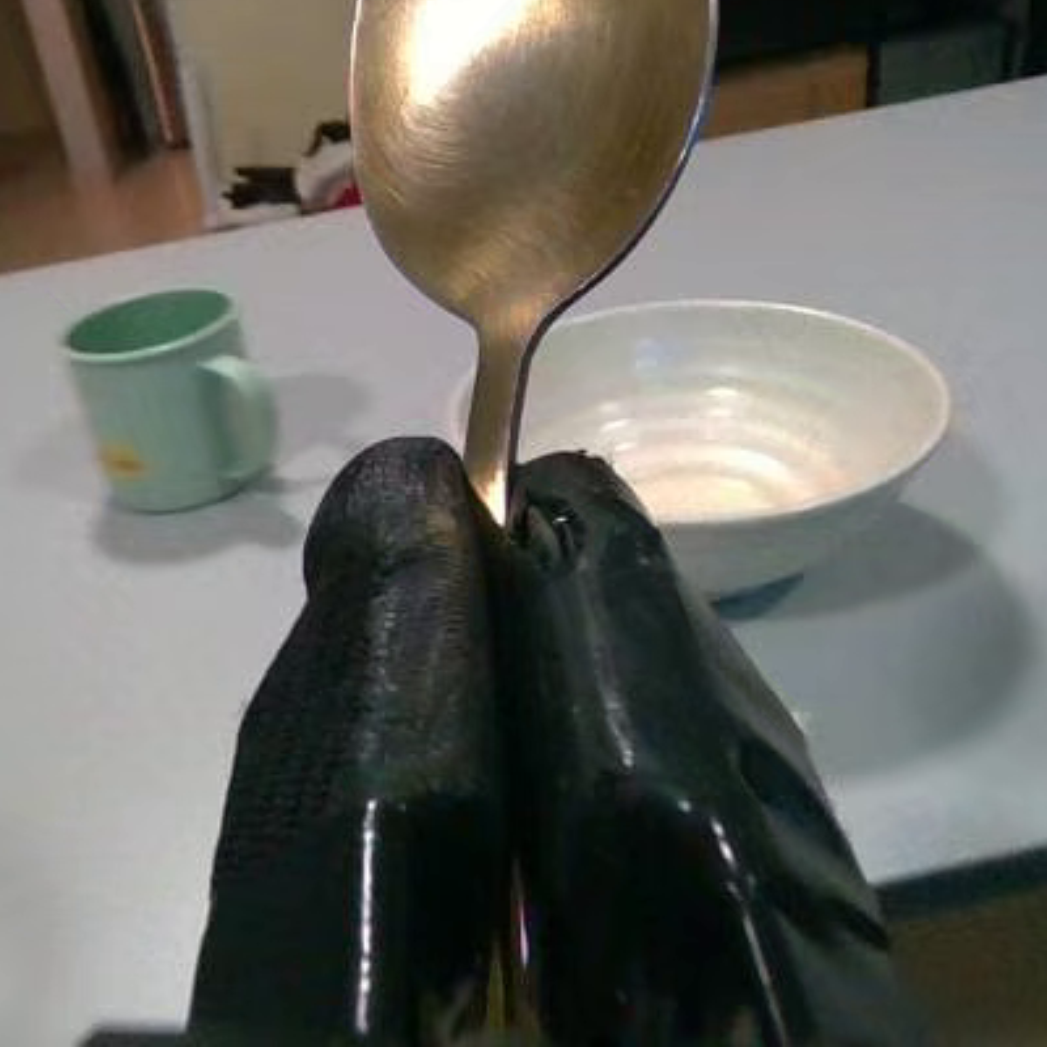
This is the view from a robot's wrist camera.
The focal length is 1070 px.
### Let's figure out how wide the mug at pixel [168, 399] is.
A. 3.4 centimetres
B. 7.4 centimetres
B.

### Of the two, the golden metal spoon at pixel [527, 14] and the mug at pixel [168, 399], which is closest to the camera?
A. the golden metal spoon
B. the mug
A.

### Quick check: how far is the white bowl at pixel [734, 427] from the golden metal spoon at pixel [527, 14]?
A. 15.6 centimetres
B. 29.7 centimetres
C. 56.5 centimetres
B.

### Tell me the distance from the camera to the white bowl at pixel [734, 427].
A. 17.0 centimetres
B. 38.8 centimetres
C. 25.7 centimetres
B.

